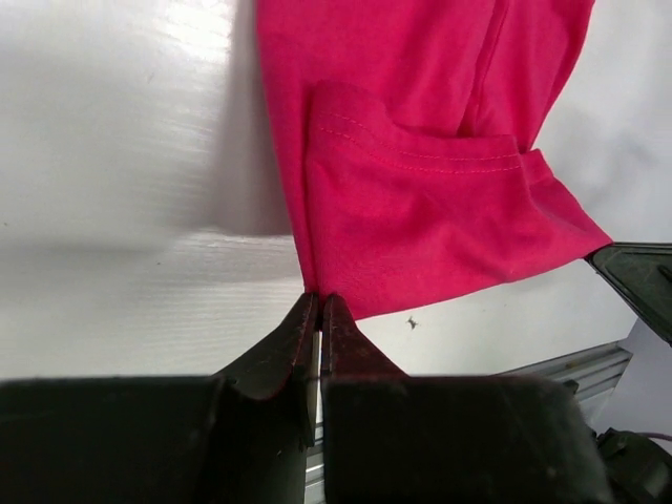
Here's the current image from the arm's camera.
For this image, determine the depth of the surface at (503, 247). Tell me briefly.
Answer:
19.4 centimeters.
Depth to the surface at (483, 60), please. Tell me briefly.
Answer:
20.1 centimeters from the camera.
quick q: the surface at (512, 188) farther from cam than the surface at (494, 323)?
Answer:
No.
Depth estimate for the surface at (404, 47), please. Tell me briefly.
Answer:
About 17.6 centimeters from the camera.
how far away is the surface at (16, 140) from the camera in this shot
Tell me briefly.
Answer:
The depth is 12.4 centimeters.
